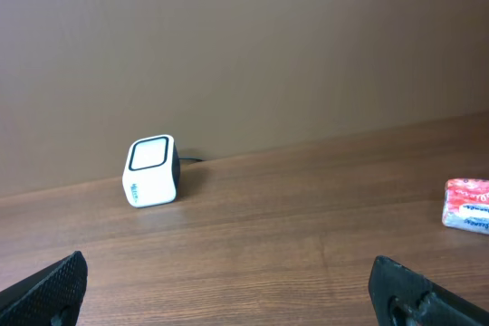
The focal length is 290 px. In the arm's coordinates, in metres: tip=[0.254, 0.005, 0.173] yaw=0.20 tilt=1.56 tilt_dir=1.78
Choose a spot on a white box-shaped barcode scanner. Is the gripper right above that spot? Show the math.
White box-shaped barcode scanner: pixel (151, 175)
Where the gripper would land: below the picture
Offset right in the picture ≈ -0.165 m
Offset up in the picture ≈ 0.373 m
Picture right, in the arm's axes = (cos(yaw), sin(yaw)) = (cos(0.20), sin(0.20)) = (0.980, 0.199)
Picture up, in the arm's axes = (-sin(yaw), cos(yaw)) = (-0.199, 0.980)
Move = offset right × picture right + offset up × picture up = -0.165 × (0.980, 0.199) + 0.373 × (-0.199, 0.980) = (-0.236, 0.333) m
Goal = tip + move = (0.254, 0.005) + (-0.236, 0.333) = (0.018, 0.338) m
Distance to move = √((-0.236)² + 0.333²) = 0.408 m
Lined up (within 0.02 m)? 0.408 ≥ 0.02, so no
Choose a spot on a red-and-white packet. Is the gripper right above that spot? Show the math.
Red-and-white packet: pixel (477, 212)
Where the gripper would land: below the picture
Offset right in the picture ≈ 0.247 m
Offset up in the picture ≈ 0.200 m
Picture right, in the arm's axes = (cos(yaw), sin(yaw)) = (cos(0.20), sin(0.20)) = (0.980, 0.199)
Picture up, in the arm's axes = (-sin(yaw), cos(yaw)) = (-0.199, 0.980)
Move = offset right × picture right + offset up × picture up = 0.247 × (0.980, 0.199) + 0.200 × (-0.199, 0.980) = (0.202, 0.245) m
Goal = tip + move = (0.254, 0.005) + (0.202, 0.245) = (0.456, 0.250) m
Distance to move = √(0.202² + 0.245²) = 0.318 m
Lined up (within 0.02 m)? 0.318 ≥ 0.02, so no
